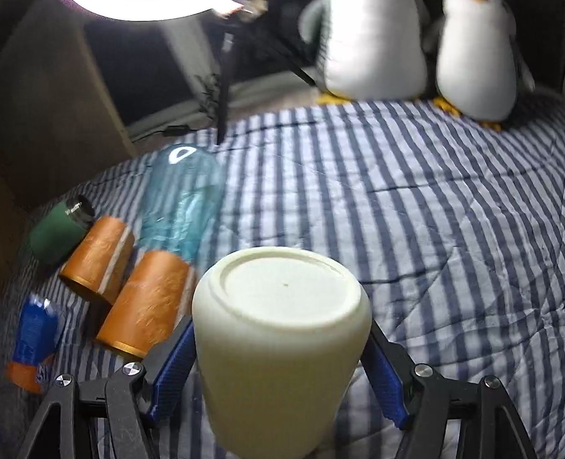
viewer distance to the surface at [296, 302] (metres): 0.08
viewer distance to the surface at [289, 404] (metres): 0.08
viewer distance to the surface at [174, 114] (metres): 0.49
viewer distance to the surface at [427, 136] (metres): 0.26
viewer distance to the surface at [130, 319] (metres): 0.15
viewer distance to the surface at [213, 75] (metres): 0.42
